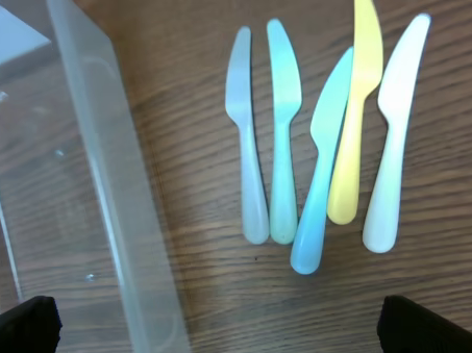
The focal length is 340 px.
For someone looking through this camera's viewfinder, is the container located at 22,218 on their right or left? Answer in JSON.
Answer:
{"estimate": "left"}
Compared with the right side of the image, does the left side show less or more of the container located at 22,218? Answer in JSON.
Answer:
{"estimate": "more"}
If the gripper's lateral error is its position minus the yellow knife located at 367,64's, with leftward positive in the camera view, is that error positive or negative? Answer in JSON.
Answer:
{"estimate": "positive"}
